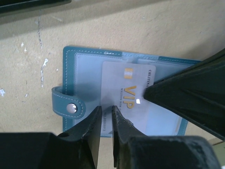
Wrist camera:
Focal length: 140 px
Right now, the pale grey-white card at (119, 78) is 4 cm from the gripper tips.
